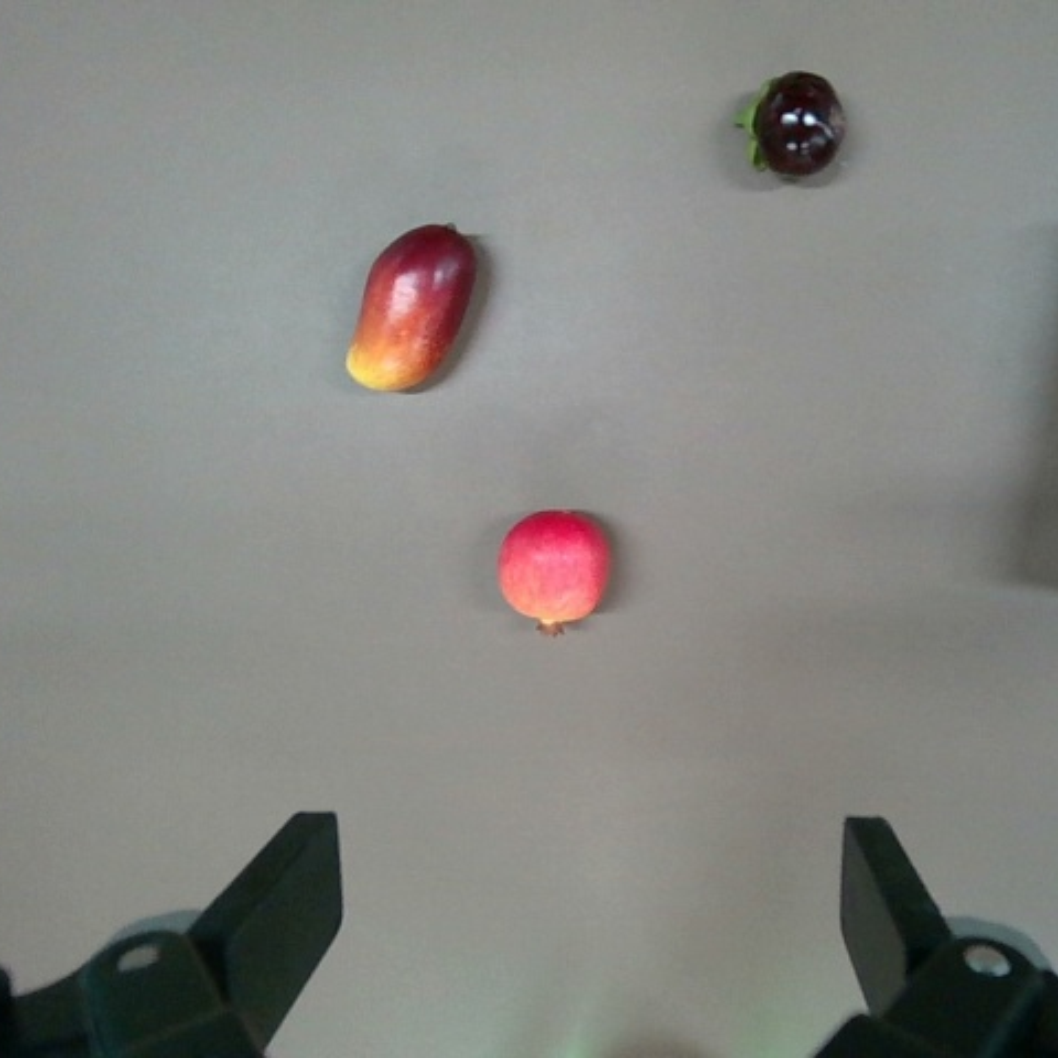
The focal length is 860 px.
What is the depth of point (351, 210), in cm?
60.4
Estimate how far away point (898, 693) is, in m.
0.635
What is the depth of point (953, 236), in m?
0.578
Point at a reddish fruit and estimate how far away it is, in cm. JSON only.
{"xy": [419, 285], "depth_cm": 55.5}
